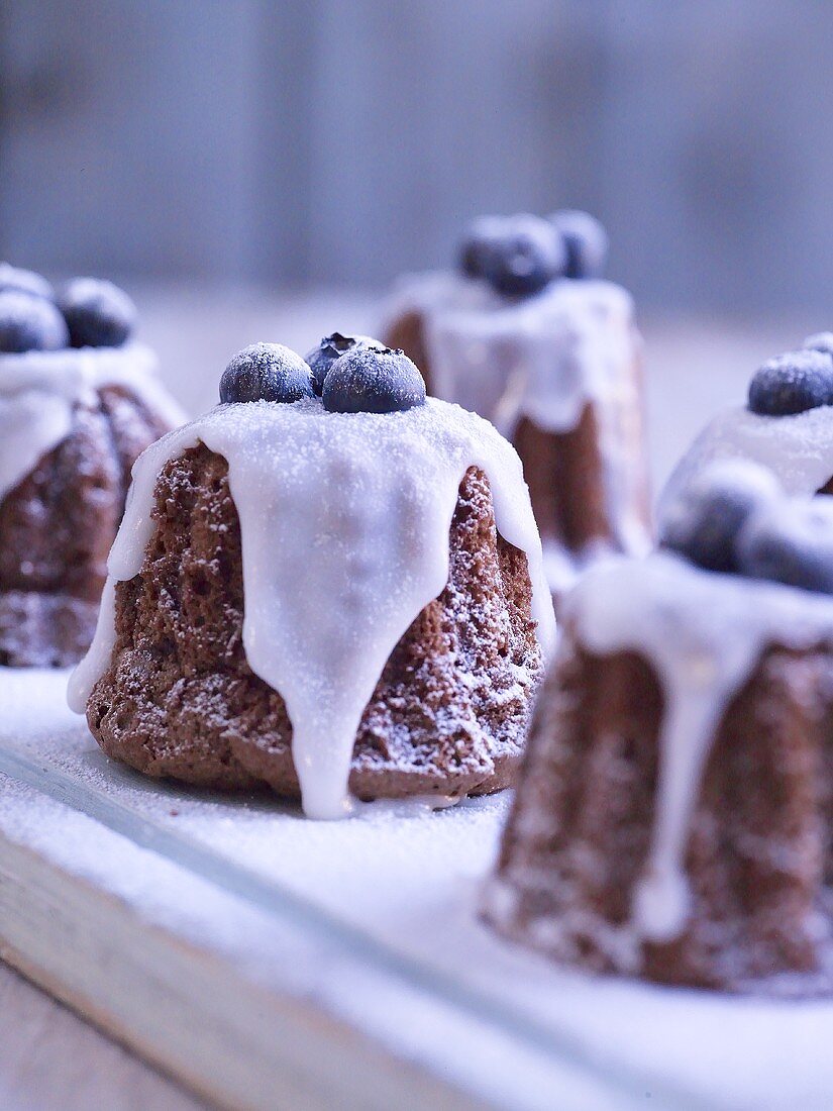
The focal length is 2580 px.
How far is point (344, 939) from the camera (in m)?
0.31
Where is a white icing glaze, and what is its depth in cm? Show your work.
Pixel: (333, 552)
Edges: (84, 709), (466, 412)
Span in the image = √((466 - 84)² + (709 - 412)²) = 484 px
Real span ≈ 7.1 cm
Distance from the camera = focal length · real span / span in the image = 2580 · 7.1 / 484 = 37.8 cm
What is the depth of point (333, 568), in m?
0.38
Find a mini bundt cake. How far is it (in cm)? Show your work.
Pixel: (323, 590)
Edges: (140, 770), (490, 426)
Span in the image = √((490 - 140)² + (770 - 426)²) = 491 px
Real span ≈ 7.3 cm
Distance from the camera = focal length · real span / span in the image = 2580 · 7.3 / 491 = 38.4 cm
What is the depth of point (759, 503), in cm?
32.2
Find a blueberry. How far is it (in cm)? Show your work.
Pixel: (717, 512)
Edges: (680, 553), (757, 466)
Span in the image = √((757 - 680)² + (553 - 466)²) = 116 px
Real span ≈ 1.5 cm
Distance from the camera = focal length · real span / span in the image = 2580 · 1.5 / 116 = 33.4 cm
